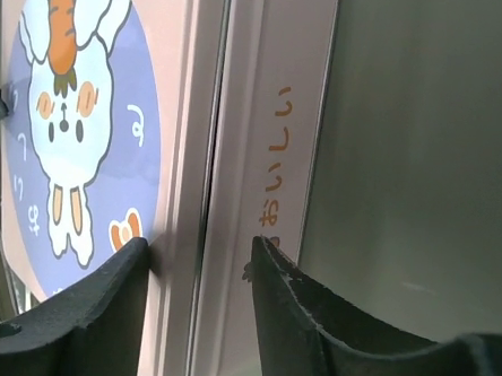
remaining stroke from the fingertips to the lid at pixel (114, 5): 66 mm
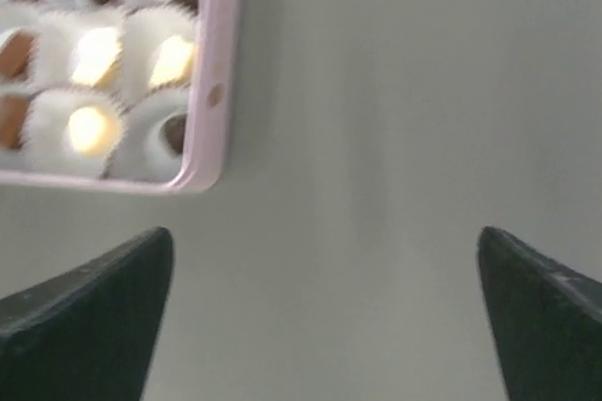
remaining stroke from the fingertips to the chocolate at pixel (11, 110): 176 mm
